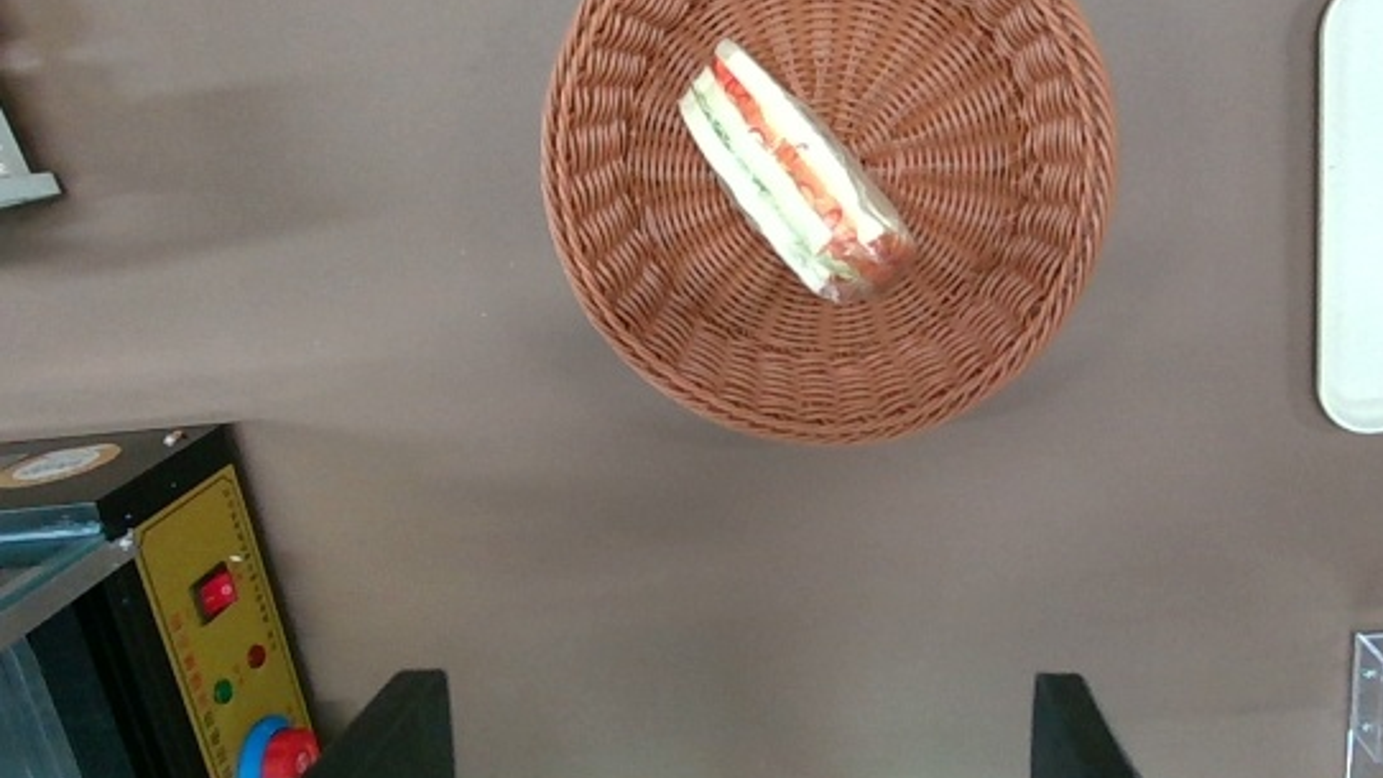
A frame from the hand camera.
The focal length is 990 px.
the sandwich - width	2.1 inches
deeper of the round reddish-brown wicker basket and the sandwich	The round reddish-brown wicker basket
Euclidean distance the round reddish-brown wicker basket at (1021, 294) to the sandwich at (792, 174)	6.0 inches
